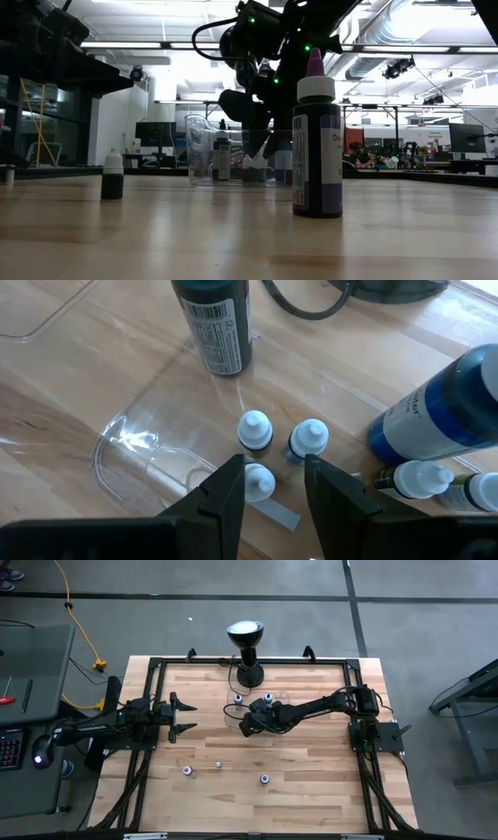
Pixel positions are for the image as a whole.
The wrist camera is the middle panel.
closer to the fingers: the dark labelled bottle at pixel column 214, row 326 or the tiny white-capped food coloring bottle at pixel column 259, row 481
Answer:
The tiny white-capped food coloring bottle sits closer.
How should the jaws travel relative to themselves to get to the large blue bottle at pixel column 436, row 420?
Answer:
Travel 2.4 inches to the right, 0.8 inches up and 0.1 inches back.
